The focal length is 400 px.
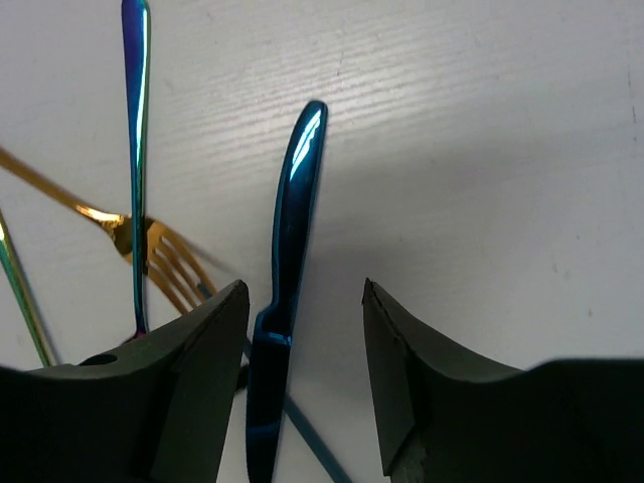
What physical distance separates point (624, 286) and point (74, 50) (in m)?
0.27

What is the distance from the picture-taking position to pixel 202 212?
18.5cm

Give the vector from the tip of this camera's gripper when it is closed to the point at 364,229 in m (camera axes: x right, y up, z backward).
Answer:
(0.026, 0.025, -0.033)

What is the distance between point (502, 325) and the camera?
0.19m

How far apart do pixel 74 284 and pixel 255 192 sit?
10.5 cm

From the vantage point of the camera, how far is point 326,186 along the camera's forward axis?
0.18 m

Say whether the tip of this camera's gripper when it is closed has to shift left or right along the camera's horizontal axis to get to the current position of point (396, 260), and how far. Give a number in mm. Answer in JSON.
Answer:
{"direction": "right", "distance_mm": 41}

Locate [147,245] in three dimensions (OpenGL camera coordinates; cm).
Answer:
(-8.4, 0.1, -18.8)

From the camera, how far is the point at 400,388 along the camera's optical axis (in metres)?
0.08

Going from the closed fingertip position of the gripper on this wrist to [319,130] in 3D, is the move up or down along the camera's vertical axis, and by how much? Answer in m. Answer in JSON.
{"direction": "up", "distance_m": 0.067}

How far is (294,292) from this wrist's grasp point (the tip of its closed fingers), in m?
0.04

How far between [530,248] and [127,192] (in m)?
0.19

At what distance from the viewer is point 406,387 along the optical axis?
0.07m

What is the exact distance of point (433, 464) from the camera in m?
0.07

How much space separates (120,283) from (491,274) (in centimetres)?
18.1

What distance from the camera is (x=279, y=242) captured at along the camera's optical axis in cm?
18.2

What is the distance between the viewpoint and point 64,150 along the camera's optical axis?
182 millimetres

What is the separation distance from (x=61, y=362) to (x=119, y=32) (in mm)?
168

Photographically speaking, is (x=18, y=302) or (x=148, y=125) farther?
(x=18, y=302)

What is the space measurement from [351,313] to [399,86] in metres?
0.11

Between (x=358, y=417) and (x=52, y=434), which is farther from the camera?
(x=358, y=417)

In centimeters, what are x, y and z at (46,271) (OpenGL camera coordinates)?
(-13.9, -1.2, -19.6)

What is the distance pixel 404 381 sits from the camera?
0.250 ft

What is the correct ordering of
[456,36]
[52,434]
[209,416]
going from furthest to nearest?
1. [456,36]
2. [209,416]
3. [52,434]

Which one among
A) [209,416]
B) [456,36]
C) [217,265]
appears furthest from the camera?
[217,265]

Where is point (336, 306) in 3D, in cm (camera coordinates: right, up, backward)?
(0.7, -2.9, -19.2)

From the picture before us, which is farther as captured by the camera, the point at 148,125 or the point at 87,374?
the point at 148,125
